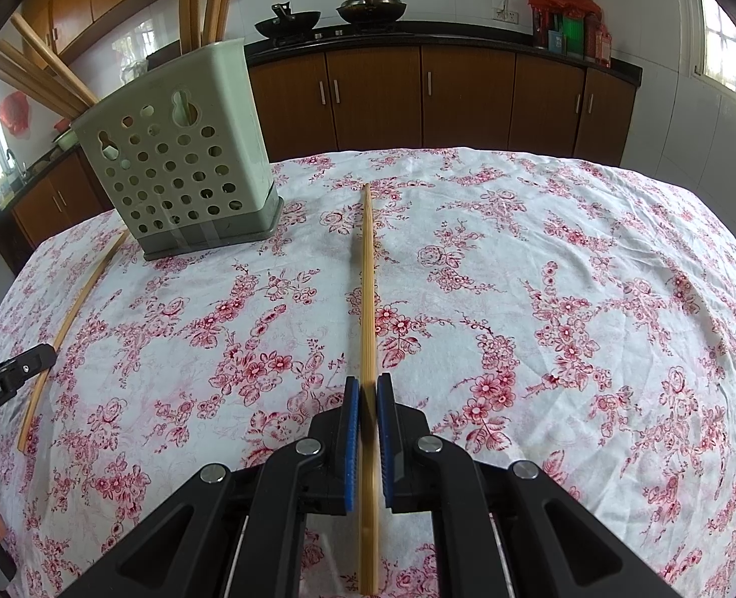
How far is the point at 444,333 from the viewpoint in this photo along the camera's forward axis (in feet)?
0.495

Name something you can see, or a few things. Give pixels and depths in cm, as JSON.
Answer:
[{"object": "table", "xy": [569, 283], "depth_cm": 16.8}, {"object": "utensil holder", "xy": [178, 158], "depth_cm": 16.2}]

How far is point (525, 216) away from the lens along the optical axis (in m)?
0.218

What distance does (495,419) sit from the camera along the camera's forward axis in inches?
4.64

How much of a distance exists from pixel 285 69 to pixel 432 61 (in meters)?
0.607

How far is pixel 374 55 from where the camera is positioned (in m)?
0.969

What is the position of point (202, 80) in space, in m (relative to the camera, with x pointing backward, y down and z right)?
(-0.124, -0.125, -0.094)

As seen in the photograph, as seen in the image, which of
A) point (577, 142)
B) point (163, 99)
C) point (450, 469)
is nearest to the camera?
point (450, 469)

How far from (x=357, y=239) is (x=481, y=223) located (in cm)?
9.2

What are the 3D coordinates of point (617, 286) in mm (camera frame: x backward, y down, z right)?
(-162, -10, 171)

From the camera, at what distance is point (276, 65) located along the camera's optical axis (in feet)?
3.209

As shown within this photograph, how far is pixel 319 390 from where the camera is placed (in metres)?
0.135

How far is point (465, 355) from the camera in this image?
141 millimetres

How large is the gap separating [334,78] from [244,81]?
117.5 centimetres

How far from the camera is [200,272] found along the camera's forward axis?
20.1 cm

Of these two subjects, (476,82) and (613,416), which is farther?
(476,82)

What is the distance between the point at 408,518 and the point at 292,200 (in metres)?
0.243

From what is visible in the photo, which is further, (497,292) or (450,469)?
(497,292)
